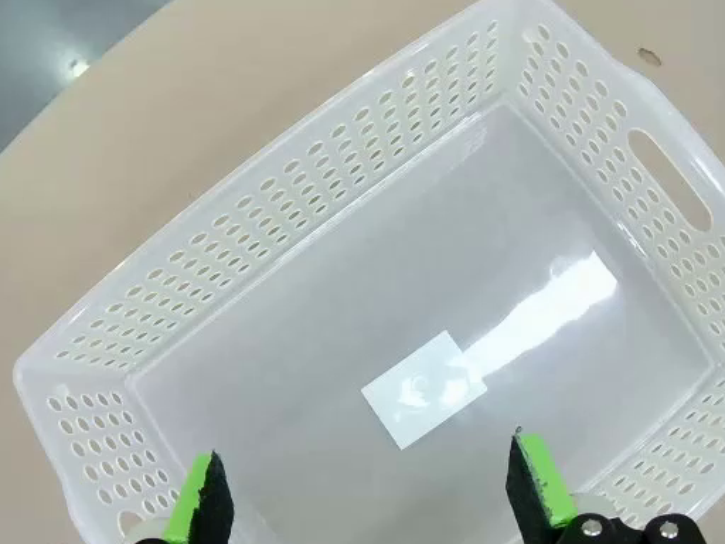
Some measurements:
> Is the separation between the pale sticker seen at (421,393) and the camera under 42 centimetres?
Yes
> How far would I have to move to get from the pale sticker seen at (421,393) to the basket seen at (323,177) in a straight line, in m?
0.109 metres
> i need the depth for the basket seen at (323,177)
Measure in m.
0.225 metres
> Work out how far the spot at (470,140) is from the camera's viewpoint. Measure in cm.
25.6 centimetres
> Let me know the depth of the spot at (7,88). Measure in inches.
55.5 inches
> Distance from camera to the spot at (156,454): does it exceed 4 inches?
Yes
